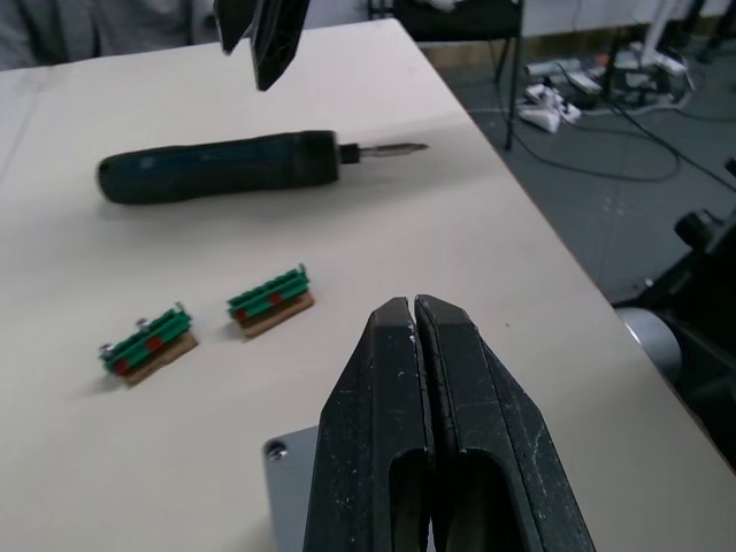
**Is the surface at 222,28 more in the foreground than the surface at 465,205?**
yes

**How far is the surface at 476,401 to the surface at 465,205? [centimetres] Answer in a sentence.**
The 3D distance between the surface at 476,401 and the surface at 465,205 comes to 27.1 centimetres.

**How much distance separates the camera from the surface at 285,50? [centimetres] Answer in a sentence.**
Measured from the camera, the surface at 285,50 is 24.5 centimetres away.

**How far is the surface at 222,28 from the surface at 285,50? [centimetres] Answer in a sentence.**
The real-world distance between the surface at 222,28 and the surface at 285,50 is approximately 5.5 centimetres.

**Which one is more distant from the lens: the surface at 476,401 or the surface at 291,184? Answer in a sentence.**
Depth comparison of the surface at 476,401 and the surface at 291,184: the farther is the surface at 291,184.

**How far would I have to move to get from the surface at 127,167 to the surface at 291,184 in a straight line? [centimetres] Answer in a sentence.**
The 3D distance between the surface at 127,167 and the surface at 291,184 comes to 11.6 centimetres.

